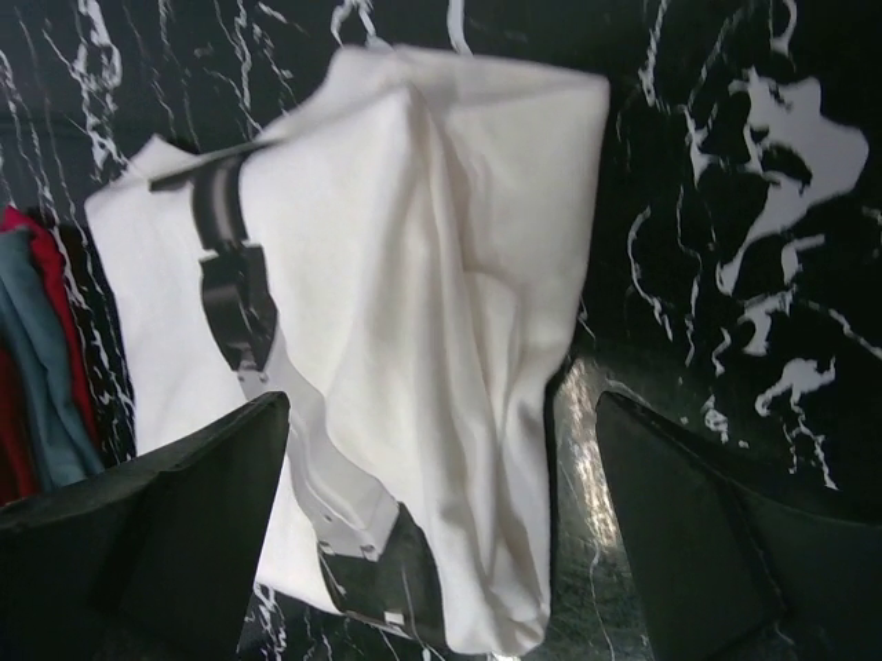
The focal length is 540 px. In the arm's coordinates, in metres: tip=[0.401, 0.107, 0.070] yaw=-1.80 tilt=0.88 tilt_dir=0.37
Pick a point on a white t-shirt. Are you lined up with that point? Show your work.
White t-shirt: at (414, 303)
Going straight down, the gripper lands at: (508, 375)
Offset right in the picture ~ -0.029 m
Offset up in the picture ~ 0.024 m
Picture right, in the arm's axes = (cos(yaw), sin(yaw)) = (cos(-1.80), sin(-1.80)) = (-0.227, -0.974)
Picture up, in the arm's axes = (-sin(yaw), cos(yaw)) = (0.974, -0.227)
Move = offset right * picture right + offset up * picture up = -0.029 * (-0.227, -0.974) + 0.024 * (0.974, -0.227) = (0.030, 0.023) m
Goal = tip + move = (0.401, 0.107) + (0.030, 0.023) = (0.431, 0.130) m
Length of the move = sqrt(0.030**2 + 0.023**2) = 0.038 m
Lined up (within 0.02 m)? 0.038 >= 0.02, so no
